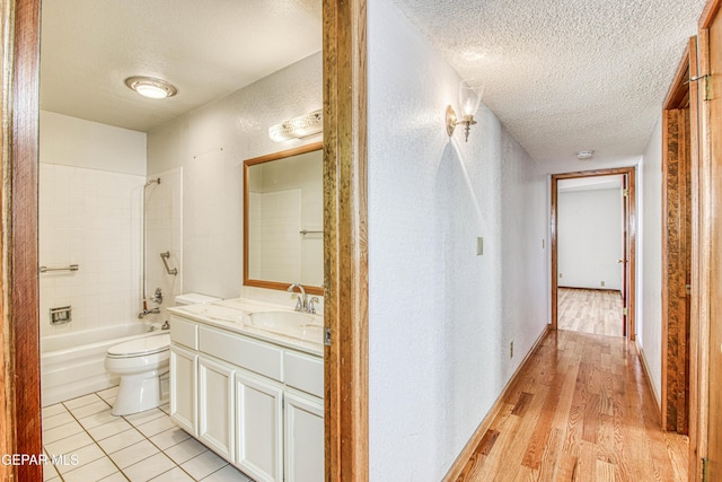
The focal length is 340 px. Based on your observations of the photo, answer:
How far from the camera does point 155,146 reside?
3.45m

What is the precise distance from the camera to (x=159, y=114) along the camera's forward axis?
121 inches

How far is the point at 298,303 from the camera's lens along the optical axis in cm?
208

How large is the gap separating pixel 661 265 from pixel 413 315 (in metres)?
2.05

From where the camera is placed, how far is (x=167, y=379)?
8.80 feet

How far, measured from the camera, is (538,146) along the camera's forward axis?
3.27 meters

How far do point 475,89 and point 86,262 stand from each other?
12.0ft

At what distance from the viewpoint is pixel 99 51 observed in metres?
2.06

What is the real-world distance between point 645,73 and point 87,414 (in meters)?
4.20

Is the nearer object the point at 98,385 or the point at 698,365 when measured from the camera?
the point at 698,365

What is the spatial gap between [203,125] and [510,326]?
3.03m

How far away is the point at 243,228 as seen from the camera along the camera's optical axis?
251cm

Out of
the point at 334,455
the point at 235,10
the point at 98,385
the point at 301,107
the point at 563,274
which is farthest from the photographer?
the point at 563,274

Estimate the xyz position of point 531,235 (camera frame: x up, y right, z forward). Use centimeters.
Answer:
(6, 182, 365)

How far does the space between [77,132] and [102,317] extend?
1763mm

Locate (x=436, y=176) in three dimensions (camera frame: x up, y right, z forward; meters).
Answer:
(0.30, 0.35, 1.60)

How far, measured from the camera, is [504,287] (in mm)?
2652

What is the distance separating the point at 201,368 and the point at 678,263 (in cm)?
292

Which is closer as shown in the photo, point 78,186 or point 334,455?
point 334,455

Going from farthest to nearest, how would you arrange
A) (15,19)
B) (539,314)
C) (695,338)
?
(539,314)
(695,338)
(15,19)

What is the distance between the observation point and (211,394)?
186cm

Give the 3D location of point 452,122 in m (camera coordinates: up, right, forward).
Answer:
(0.61, 0.47, 1.76)
